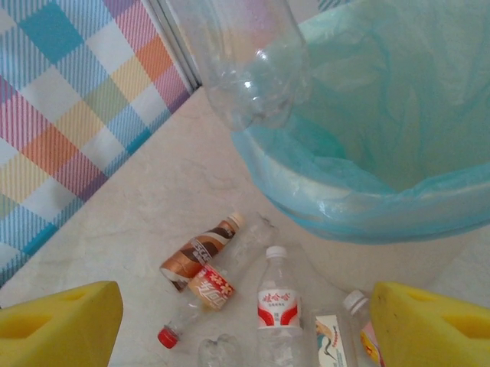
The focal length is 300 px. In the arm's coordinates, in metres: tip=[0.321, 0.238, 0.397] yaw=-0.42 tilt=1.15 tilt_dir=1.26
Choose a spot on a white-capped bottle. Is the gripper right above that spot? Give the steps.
White-capped bottle: at (279, 332)
Going straight down, the gripper lands: below the picture
Offset right in the picture ≈ -0.041 m
Offset up in the picture ≈ 0.062 m
Picture right, in the arm's axes = (cos(yaw), sin(yaw)) = (cos(-0.42), sin(-0.42)) = (0.913, -0.408)
Picture up, in the arm's axes = (-sin(yaw), cos(yaw)) = (0.408, 0.913)
Move = offset right × picture right + offset up × picture up = -0.041 × (0.913, -0.408) + 0.062 × (0.408, 0.913) = (-0.012, 0.073) m
Goal = tip + move = (0.321, 0.238) + (-0.012, 0.073) = (0.309, 0.311) m
Length of the move = √((-0.012)² + 0.073²) = 0.074 m
Lined up (within 0.02 m)? 0.074 ≥ 0.02, so no
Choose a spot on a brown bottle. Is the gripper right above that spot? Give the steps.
Brown bottle: at (186, 263)
Going straight down, the gripper lands: below the picture
Offset right in the picture ≈ -0.181 m
Offset up in the picture ≈ 0.173 m
Picture right, in the arm's axes = (cos(yaw), sin(yaw)) = (cos(-0.42), sin(-0.42)) = (0.913, -0.408)
Picture up, in the arm's axes = (-sin(yaw), cos(yaw)) = (0.408, 0.913)
Move = offset right × picture right + offset up × picture up = -0.181 × (0.913, -0.408) + 0.173 × (0.408, 0.913) = (-0.095, 0.232) m
Goal = tip + move = (0.321, 0.238) + (-0.095, 0.232) = (0.226, 0.470) m
Length of the move = √((-0.095)² + 0.232²) = 0.251 m
Lined up (within 0.02 m)? 0.251 ≥ 0.02, so no
